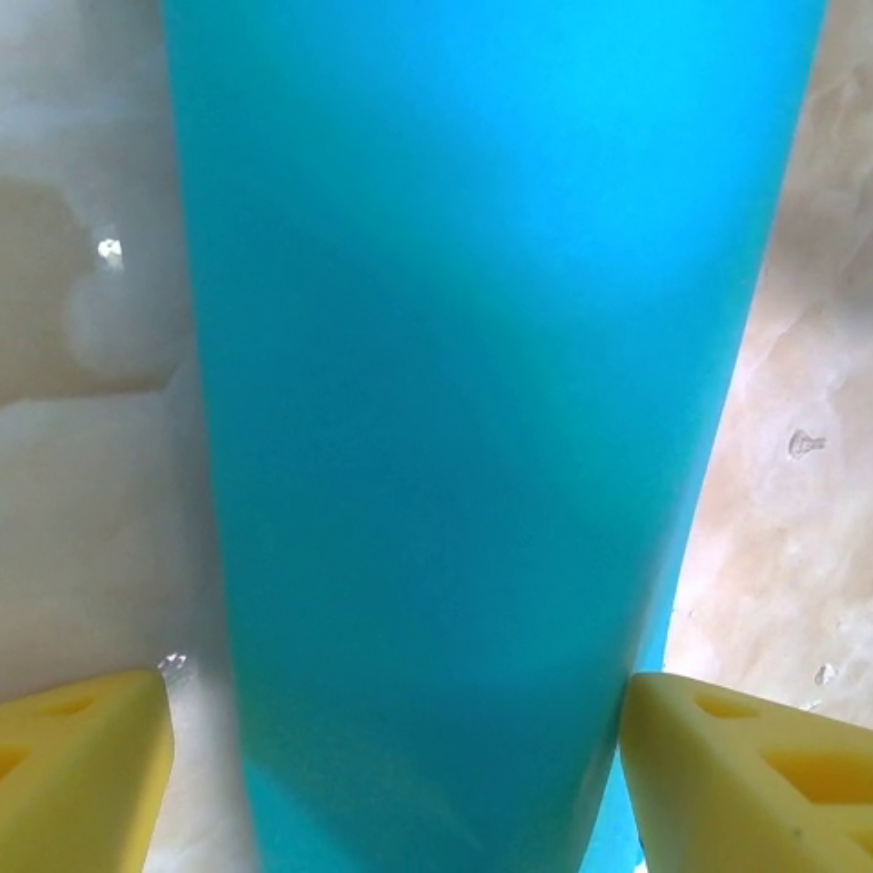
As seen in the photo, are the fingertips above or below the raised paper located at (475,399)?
below
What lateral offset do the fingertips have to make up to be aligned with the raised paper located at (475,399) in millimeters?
right 9 mm
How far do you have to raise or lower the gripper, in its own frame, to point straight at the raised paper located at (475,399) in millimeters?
up 41 mm
